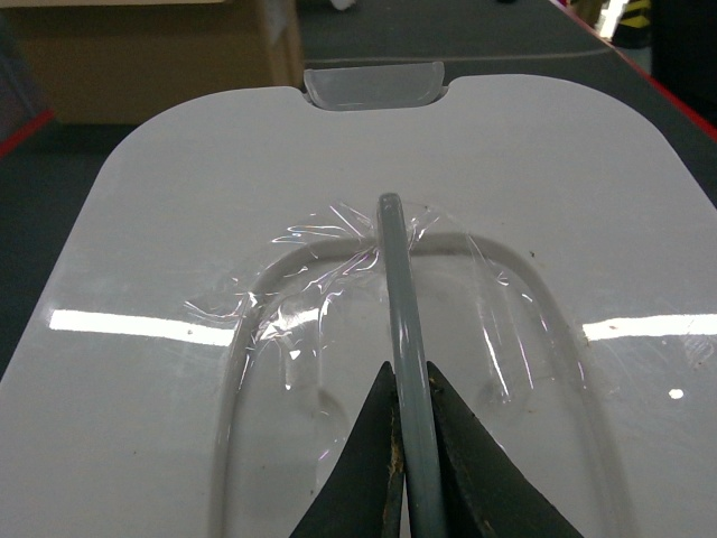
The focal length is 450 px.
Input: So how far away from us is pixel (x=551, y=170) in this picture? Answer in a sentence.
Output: The depth is 0.168 meters.
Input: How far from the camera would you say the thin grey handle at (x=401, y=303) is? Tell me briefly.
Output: Roughly 0.089 meters from the viewpoint.
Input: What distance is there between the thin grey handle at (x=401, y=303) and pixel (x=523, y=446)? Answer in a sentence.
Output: It comes to 0.054 meters.
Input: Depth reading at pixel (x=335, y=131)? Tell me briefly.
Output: Estimated at 0.184 meters.
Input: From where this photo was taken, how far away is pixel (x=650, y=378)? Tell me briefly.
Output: Looks like 0.118 meters.
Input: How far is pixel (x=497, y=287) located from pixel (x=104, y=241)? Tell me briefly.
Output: About 0.134 meters apart.
